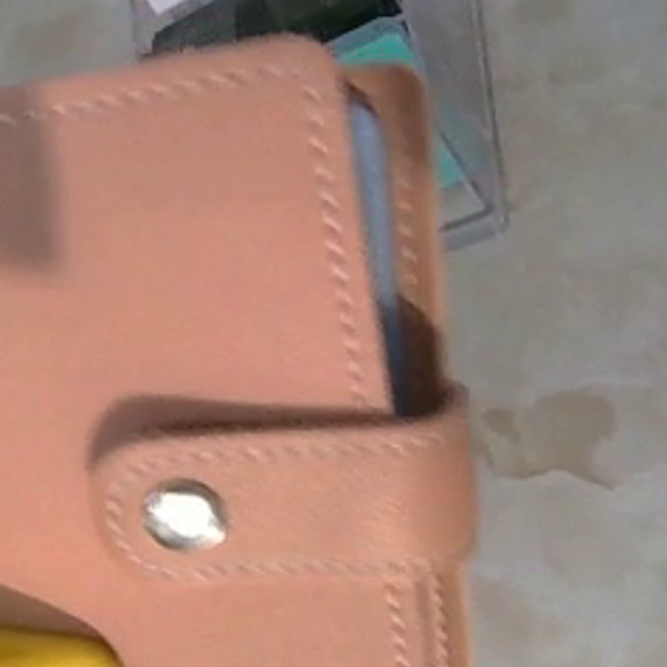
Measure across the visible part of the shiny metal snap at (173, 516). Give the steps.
Actual size: about 1.0 cm
Endpoints: (142, 516), (223, 516)
Size in pixels = 223 - 142 = 81 px
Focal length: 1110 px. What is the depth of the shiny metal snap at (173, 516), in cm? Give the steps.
Distance = focal length * actual size / size in pixels = 1110 * 1.0 / 81 = 13.7 cm
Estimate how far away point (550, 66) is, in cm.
35.1
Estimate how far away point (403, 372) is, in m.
0.134
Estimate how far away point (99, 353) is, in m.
0.133
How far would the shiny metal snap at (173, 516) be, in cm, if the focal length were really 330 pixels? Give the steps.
Distance = focal length * actual size / size in pixels = 330 * 1.0 / 81 = 4.1 cm
